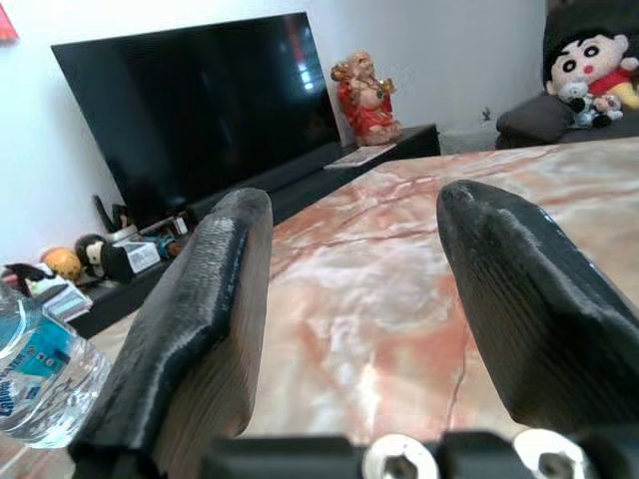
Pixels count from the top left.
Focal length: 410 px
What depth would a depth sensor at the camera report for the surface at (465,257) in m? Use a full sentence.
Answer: The surface at (465,257) lies at roughly 0.08 meters from the camera.
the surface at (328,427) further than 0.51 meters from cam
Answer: no
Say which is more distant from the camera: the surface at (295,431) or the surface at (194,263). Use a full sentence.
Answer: Of the surface at (295,431) and the surface at (194,263), the more remote from the camera is the surface at (295,431).
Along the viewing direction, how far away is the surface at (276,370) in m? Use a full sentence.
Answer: Measured from the camera, the surface at (276,370) is 0.32 meters away.
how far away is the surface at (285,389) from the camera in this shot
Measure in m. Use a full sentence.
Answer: The surface at (285,389) lies at roughly 0.29 meters from the camera.
